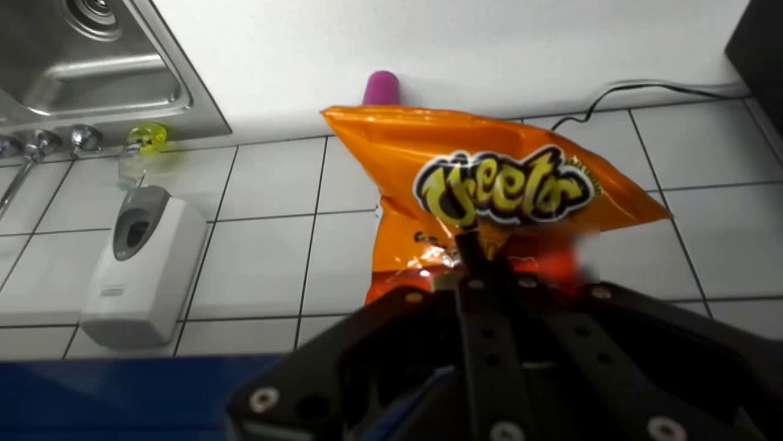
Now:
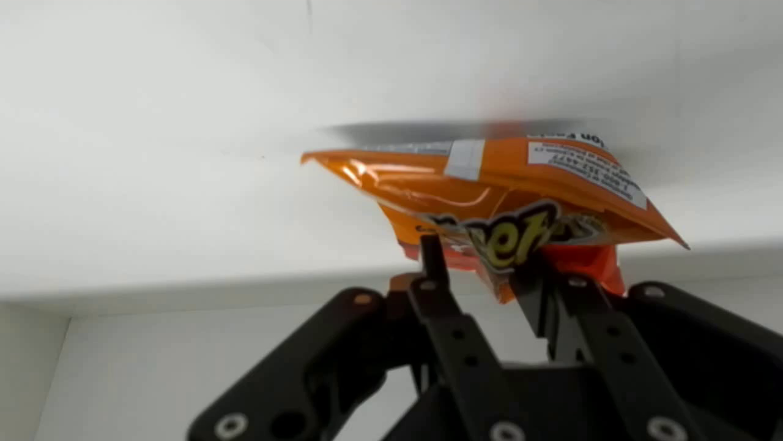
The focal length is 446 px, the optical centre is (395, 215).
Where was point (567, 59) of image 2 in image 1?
out of view
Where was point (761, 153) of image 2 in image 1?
out of view
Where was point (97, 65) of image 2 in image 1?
out of view
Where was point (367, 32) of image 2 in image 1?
out of view
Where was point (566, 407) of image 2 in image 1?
on the gripper
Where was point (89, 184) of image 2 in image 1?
out of view
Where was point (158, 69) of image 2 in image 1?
out of view
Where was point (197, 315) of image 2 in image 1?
out of view
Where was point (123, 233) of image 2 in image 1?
out of view
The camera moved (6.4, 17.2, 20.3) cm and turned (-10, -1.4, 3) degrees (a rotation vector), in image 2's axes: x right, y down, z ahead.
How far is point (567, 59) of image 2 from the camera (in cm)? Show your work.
In image 1: out of view, so can't triangulate
Depth by eye ≈ 13.8 cm
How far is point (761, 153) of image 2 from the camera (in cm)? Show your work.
In image 1: out of view, so can't triangulate
Depth by eye ≈ 18.6 cm
